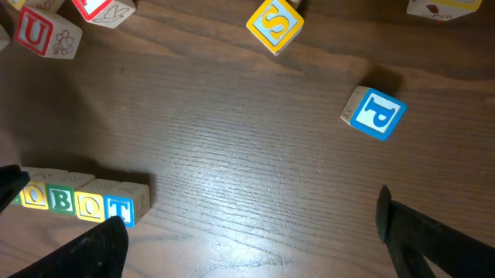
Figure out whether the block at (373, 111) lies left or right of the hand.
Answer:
Right.
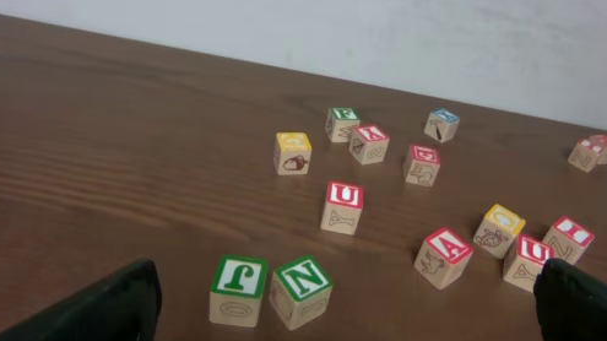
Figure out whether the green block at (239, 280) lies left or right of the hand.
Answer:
Left.
